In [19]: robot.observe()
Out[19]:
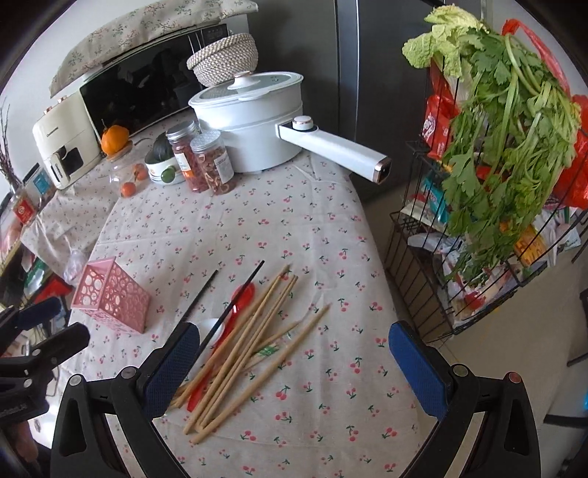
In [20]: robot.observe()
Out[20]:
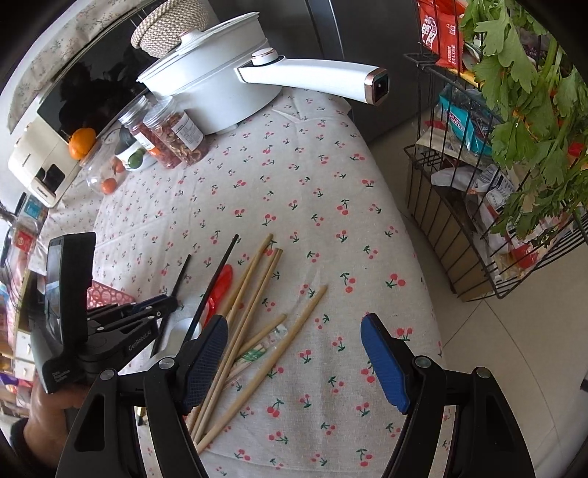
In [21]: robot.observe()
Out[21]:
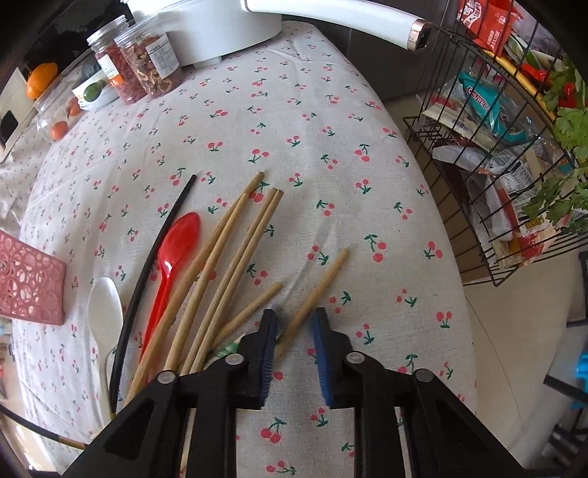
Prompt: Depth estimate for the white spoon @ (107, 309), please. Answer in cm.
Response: approx. 12.8 centimeters

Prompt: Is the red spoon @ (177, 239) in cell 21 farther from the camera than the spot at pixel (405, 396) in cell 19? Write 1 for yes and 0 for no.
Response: 0

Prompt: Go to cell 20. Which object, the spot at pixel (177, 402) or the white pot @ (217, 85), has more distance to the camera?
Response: the white pot @ (217, 85)

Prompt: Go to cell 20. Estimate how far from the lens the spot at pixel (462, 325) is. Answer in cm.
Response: approx. 39.7 centimeters

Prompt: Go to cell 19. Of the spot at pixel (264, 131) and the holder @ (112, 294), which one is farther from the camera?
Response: the spot at pixel (264, 131)

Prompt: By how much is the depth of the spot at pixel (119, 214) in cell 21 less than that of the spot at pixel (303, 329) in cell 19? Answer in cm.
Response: 10.7 centimeters

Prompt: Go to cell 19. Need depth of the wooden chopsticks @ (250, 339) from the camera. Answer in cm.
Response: approx. 25.4 centimeters

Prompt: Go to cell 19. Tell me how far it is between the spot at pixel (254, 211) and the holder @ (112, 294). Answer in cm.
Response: approx. 26.4 centimeters

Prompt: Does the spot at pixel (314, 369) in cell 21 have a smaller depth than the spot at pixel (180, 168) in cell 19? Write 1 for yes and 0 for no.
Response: 1

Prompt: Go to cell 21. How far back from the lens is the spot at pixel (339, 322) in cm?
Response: approx. 12.3 centimeters

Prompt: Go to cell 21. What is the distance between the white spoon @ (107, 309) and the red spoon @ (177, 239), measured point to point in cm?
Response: approx. 8.6 centimeters

